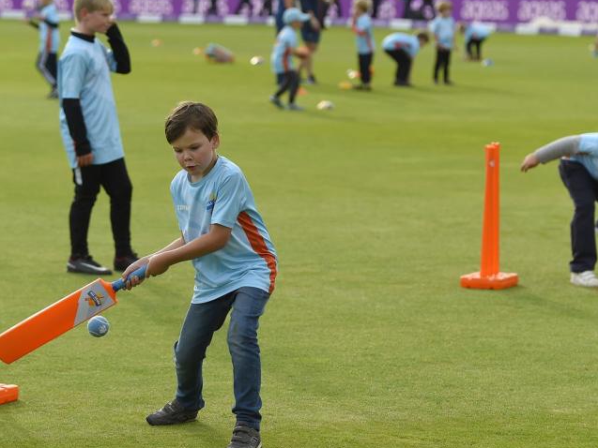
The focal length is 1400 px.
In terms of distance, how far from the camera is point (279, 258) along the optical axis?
1157 centimetres

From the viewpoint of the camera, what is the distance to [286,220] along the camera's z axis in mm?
13352

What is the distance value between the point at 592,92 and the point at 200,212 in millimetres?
20258

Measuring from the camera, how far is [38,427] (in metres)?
6.99

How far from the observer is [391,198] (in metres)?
14.7

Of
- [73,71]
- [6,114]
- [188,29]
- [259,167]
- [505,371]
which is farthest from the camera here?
[188,29]

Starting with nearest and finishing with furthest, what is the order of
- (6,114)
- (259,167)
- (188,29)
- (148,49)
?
(259,167) → (6,114) → (148,49) → (188,29)

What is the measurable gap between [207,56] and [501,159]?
14879 mm

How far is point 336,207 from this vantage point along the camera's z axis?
1410cm

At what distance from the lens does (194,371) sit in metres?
6.95

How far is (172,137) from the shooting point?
645 centimetres

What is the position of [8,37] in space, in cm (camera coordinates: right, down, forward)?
(-820, -530, 3958)

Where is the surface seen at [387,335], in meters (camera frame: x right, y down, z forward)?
(0.57, 0.72, 9.06)

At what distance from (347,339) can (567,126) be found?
12674 millimetres

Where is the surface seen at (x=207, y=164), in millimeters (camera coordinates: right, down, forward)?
(-429, -278, 6537)

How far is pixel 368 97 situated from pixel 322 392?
17484 mm

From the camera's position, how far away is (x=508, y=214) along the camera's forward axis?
1388 centimetres

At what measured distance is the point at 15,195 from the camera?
1465cm

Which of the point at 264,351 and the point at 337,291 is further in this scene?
the point at 337,291

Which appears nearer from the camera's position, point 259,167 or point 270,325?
point 270,325

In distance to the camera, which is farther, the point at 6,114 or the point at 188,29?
the point at 188,29

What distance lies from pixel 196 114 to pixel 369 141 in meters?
12.8

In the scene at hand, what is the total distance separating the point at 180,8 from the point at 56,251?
3991 cm
